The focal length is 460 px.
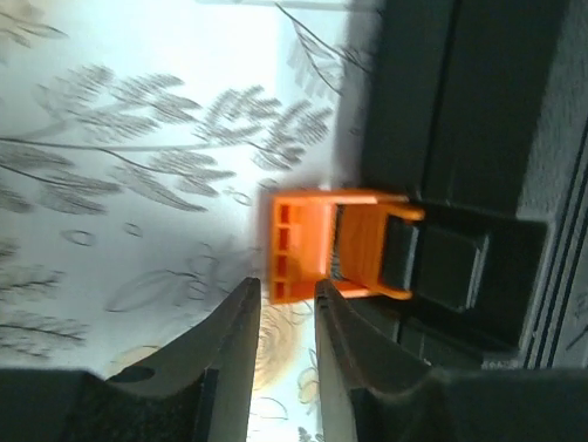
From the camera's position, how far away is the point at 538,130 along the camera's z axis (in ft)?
0.372

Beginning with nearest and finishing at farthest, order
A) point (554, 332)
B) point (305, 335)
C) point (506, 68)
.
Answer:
point (506, 68)
point (554, 332)
point (305, 335)

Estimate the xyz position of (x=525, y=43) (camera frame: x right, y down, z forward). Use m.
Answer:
(0.058, -0.044, 0.113)

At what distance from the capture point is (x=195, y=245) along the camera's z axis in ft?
0.432

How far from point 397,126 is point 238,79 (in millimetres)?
54

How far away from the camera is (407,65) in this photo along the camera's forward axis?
143 mm

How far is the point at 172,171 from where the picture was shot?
12.1 cm

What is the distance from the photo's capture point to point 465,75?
0.416ft

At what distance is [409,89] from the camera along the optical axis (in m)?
0.143

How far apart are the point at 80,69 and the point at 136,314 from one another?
6.4 cm

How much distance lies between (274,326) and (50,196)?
87mm

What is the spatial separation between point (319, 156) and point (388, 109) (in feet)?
0.090

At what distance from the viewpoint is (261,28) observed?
0.127 meters

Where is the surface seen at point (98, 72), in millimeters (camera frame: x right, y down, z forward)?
(-44, -34, 103)

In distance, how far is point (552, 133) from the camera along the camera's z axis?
4.56 inches

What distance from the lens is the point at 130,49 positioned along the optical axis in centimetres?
10.6

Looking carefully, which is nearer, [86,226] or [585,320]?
[86,226]

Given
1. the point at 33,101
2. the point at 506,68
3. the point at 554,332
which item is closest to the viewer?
the point at 33,101

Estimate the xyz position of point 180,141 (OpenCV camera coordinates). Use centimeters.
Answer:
(-3.0, -2.1, 12.1)

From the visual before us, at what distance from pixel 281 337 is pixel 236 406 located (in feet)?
0.242

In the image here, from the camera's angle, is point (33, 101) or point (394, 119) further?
point (394, 119)

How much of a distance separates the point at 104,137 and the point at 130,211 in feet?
0.064

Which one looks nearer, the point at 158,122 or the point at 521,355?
the point at 158,122
